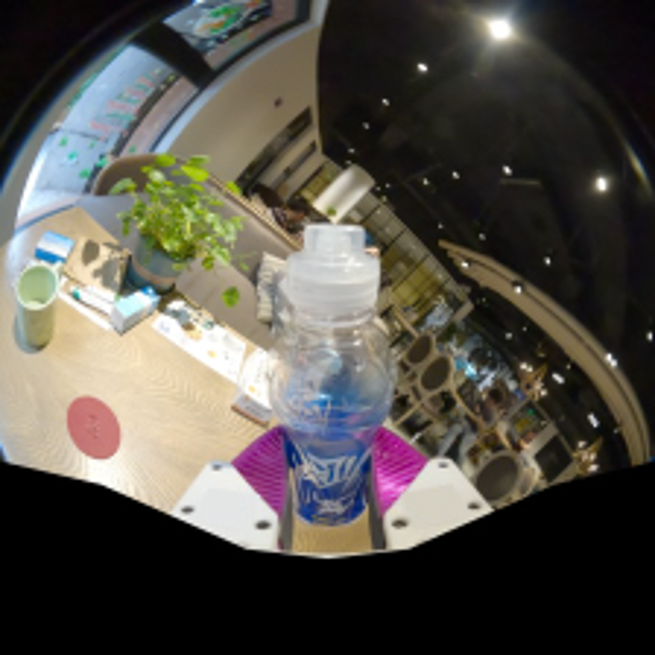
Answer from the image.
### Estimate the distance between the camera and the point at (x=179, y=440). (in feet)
~1.0 feet

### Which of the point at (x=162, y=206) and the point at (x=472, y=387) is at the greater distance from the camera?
The point at (x=472, y=387)

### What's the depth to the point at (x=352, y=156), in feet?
~15.6 feet

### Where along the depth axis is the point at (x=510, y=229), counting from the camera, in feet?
~9.8 feet

